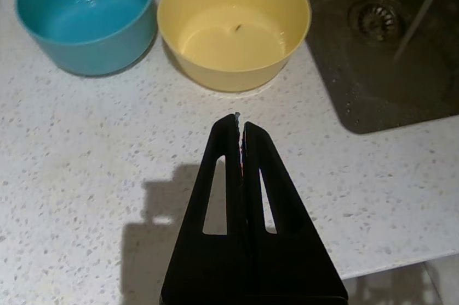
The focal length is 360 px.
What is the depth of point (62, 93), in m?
0.319
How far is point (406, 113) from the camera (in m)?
0.296
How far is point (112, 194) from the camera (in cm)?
27.6
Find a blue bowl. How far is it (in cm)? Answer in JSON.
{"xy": [85, 1], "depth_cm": 34.4}
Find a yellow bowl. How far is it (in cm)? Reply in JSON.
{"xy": [234, 11], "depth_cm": 34.1}
